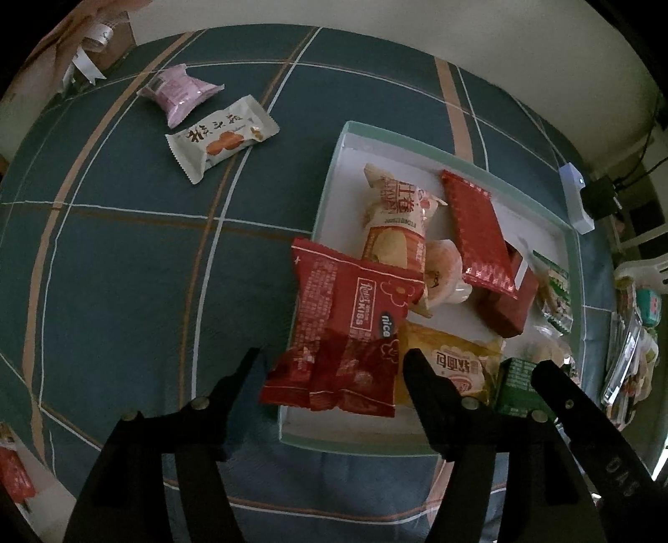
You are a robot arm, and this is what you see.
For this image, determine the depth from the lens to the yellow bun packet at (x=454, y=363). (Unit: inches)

5.0 inches

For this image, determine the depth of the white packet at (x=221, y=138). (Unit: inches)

6.5 inches

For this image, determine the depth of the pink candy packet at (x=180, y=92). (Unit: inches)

6.2 inches

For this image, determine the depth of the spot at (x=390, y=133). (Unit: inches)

6.8 inches

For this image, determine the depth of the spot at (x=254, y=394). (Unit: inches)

3.6 inches

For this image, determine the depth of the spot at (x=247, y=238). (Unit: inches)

6.8 inches

